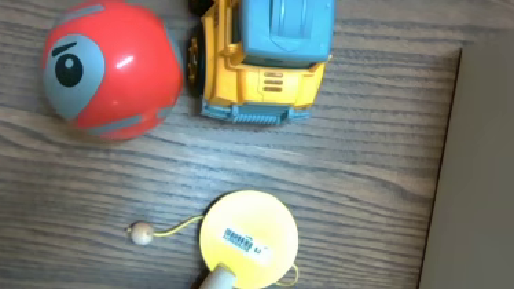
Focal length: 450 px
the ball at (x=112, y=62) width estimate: 54 mm
